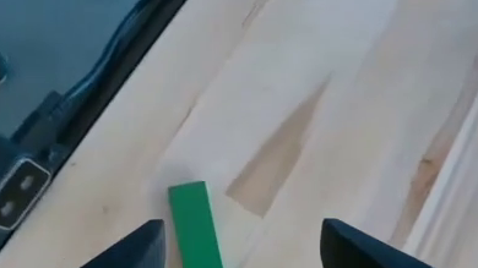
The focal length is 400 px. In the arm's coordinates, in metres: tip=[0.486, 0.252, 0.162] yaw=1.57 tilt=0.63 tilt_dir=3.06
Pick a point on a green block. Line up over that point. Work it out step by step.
Green block: at (199, 244)
Where the gripper would land: (212, 259)
Gap right in the image: about -0.009 m
Gap up in the image: about 0.009 m
Image right, in the arm's axes = (cos(yaw), sin(yaw)) = (cos(1.57), sin(1.57)) = (0.001, 1.000)
Image up, in the arm's axes = (-sin(yaw), cos(yaw)) = (-1.000, 0.001)
Move = gap right * image right + gap up * image up = -0.009 * (0.001, 1.000) + 0.009 * (-1.000, 0.001) = (-0.009, -0.009) m
New position = tip + move = (0.486, 0.252) + (-0.009, -0.009) = (0.477, 0.243) m
Length of the move = sqrt((-0.009)^2 + (-0.009)^2) = 0.013 m
Lined up before the move (within 0.02 m)? 0.013 < 0.02, so yes
